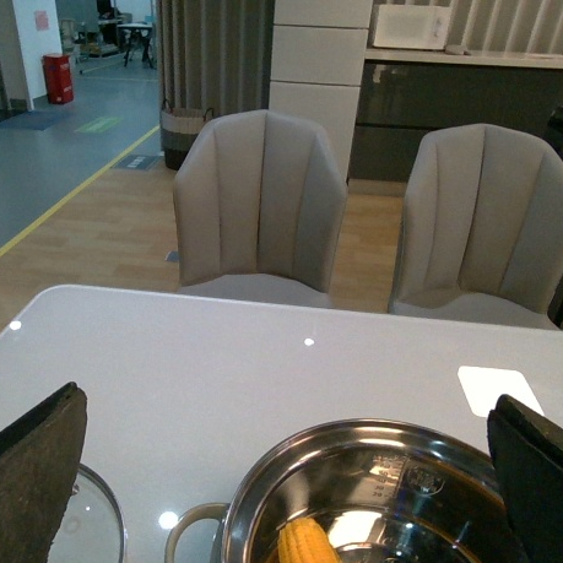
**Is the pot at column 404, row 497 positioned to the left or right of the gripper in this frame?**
right

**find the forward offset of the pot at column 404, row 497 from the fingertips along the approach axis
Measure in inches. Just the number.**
7.0

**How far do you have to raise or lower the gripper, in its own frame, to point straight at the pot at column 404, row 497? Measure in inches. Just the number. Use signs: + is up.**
-10.2

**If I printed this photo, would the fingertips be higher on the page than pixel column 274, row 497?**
yes

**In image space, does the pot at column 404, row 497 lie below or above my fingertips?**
below

